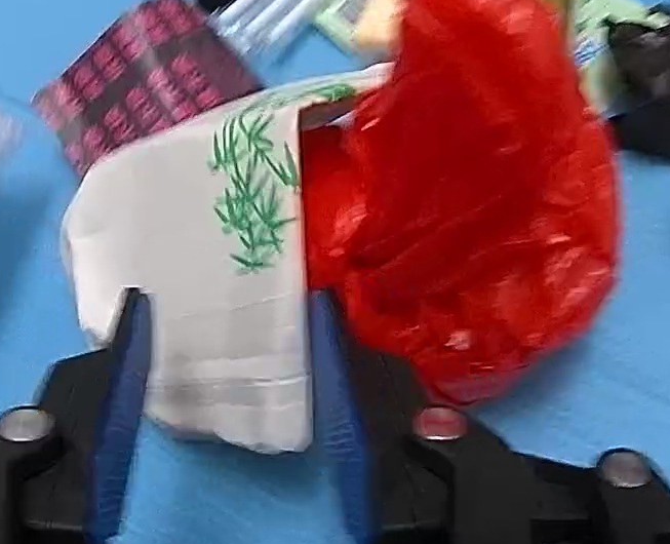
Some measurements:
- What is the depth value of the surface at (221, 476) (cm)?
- 16.2cm.
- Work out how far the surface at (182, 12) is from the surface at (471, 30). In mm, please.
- 160mm.
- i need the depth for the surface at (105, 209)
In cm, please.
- 15.6cm.
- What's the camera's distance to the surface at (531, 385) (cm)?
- 15.9cm.
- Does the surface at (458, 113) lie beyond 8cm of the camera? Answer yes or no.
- Yes.
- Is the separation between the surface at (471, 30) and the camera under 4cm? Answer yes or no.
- No.
